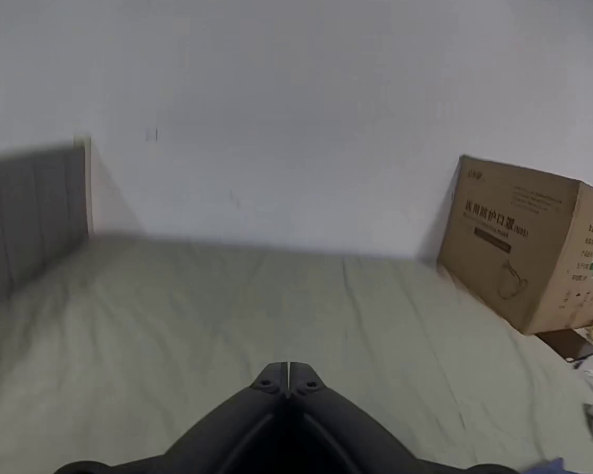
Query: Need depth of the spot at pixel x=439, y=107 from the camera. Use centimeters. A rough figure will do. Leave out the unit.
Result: 106
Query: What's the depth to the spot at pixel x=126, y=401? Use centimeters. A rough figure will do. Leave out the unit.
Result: 37
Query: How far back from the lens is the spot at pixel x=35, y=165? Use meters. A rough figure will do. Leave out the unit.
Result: 0.62
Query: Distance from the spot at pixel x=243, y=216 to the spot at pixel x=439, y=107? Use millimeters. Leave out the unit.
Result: 916
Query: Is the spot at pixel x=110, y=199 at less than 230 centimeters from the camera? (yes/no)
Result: yes
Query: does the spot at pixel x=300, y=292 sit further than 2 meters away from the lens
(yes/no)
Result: no
